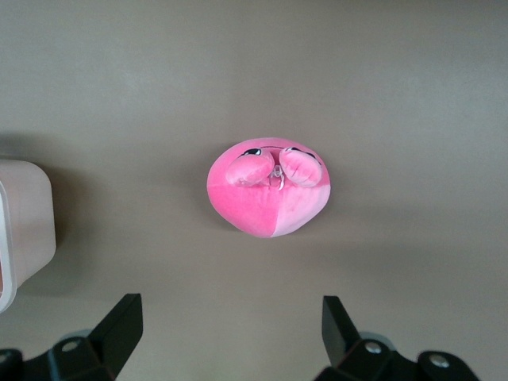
Tell me the gap between the fingertips and the pink plush toy at [268, 182]. Tell me briefly.

Looks like 8.9 inches.

